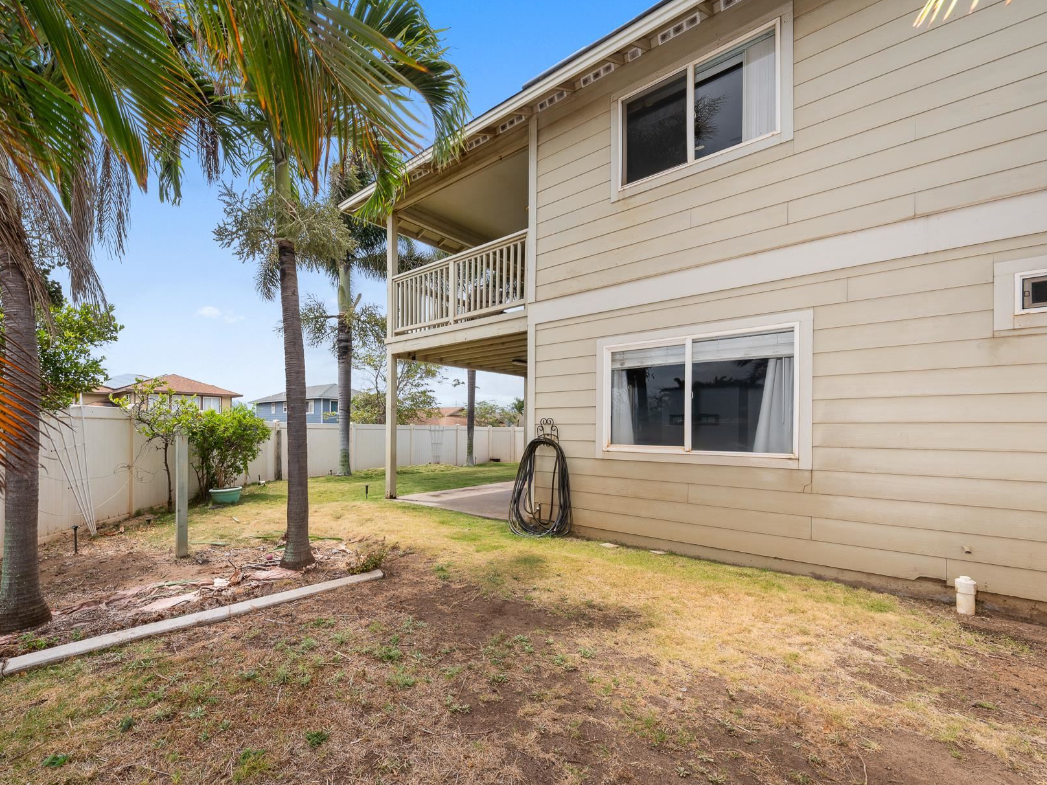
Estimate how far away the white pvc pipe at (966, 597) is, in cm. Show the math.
Edge pixels: (965, 575), (965, 614)
Actual size: about 26.6 cm
Size in the image = 614 - 575 = 39 px
Focal length: about 460 px
Depth = focal length * actual size / size in the image = 460 * 26.6 / 39 = 313.7 cm
